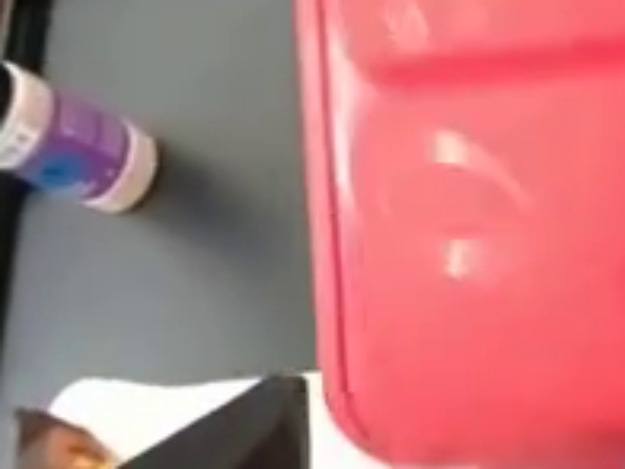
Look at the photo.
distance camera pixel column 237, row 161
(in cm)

52.2 centimeters

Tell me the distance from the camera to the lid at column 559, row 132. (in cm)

9.6 centimeters

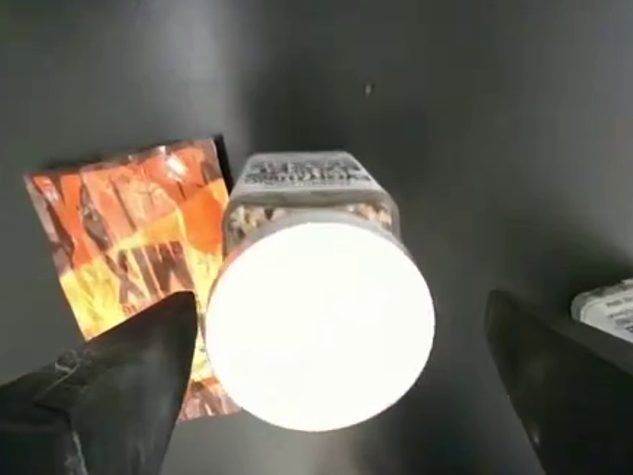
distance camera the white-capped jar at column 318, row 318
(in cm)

8.8 centimeters

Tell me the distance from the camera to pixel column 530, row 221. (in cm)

20.2 centimeters

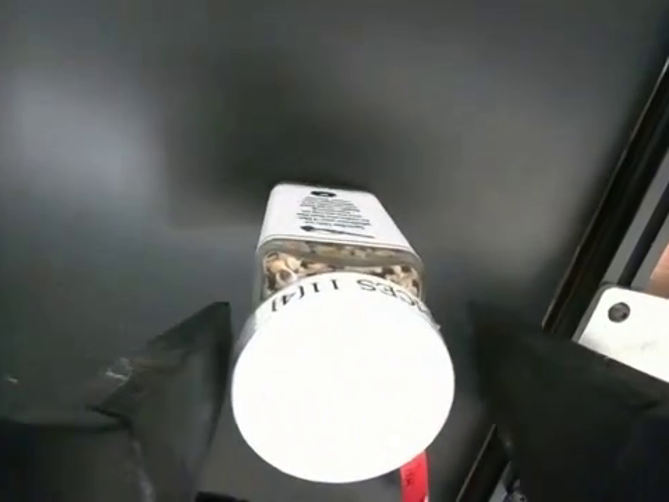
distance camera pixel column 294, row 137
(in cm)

17.7 centimeters

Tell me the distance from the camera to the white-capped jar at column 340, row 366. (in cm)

9.3 centimeters

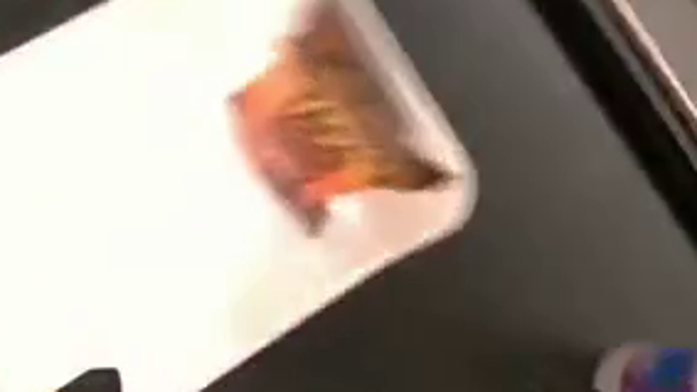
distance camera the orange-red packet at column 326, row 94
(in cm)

29.1 centimeters

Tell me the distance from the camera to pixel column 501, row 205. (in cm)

42.9 centimeters

